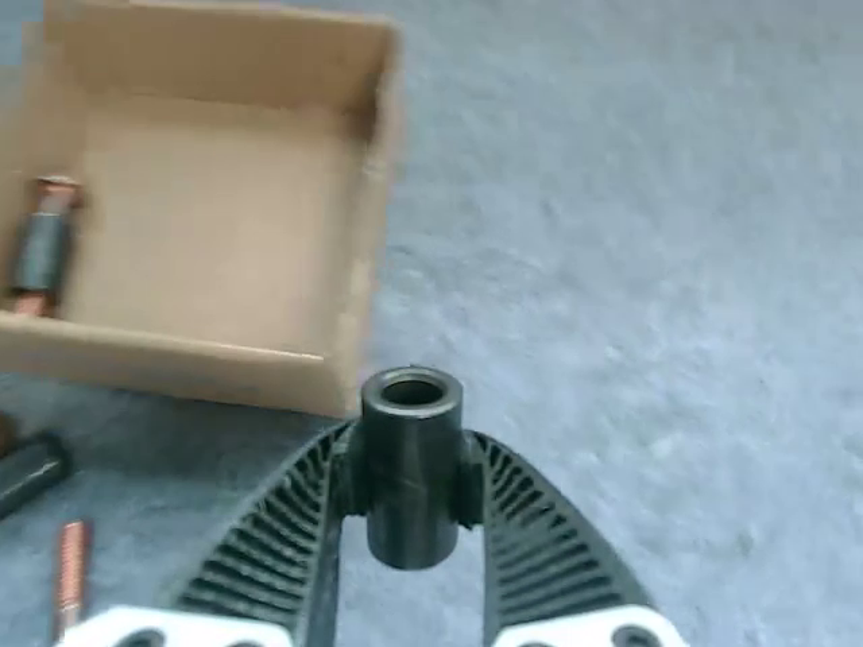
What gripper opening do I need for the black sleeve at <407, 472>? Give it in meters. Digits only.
0.019
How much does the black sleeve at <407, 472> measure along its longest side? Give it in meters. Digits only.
0.041
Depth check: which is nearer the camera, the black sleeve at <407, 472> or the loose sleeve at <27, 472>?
black sleeve
